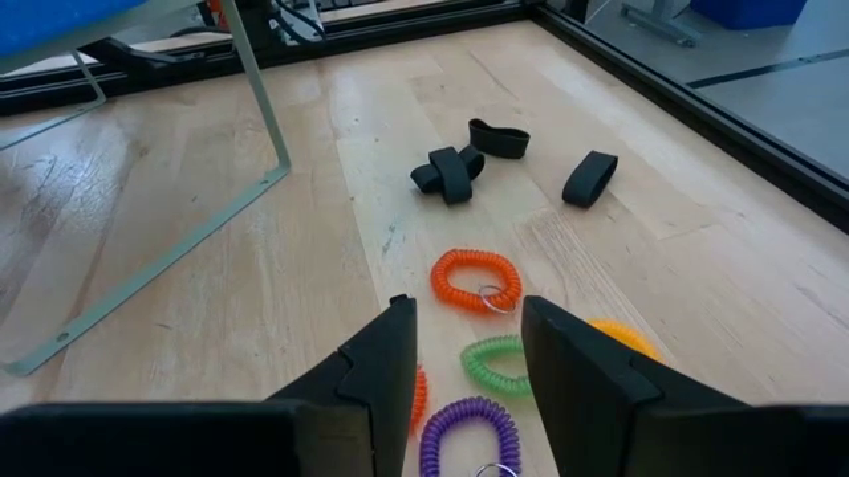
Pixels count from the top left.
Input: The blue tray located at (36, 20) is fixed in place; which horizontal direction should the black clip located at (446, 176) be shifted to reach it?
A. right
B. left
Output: B
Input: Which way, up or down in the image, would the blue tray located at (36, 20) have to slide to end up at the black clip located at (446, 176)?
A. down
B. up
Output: A
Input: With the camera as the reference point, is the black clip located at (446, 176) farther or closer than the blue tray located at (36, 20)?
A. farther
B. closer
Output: A
